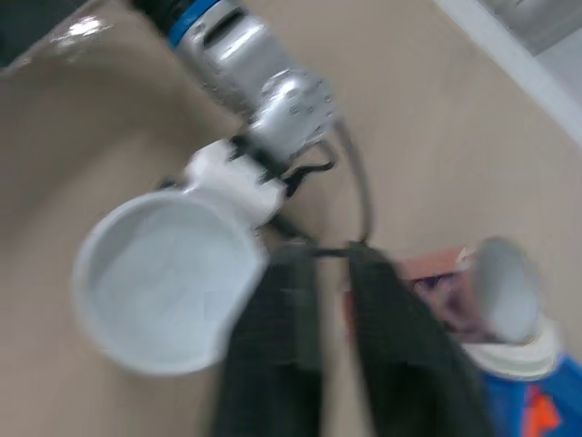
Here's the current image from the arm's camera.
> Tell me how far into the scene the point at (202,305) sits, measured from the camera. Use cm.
12.5 centimeters
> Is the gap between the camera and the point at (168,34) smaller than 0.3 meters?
yes
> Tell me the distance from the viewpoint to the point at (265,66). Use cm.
22.1 centimeters
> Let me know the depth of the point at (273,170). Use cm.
21.6 centimeters
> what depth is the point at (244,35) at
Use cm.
21.5 centimeters
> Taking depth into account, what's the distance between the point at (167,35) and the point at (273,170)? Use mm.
109 millimeters
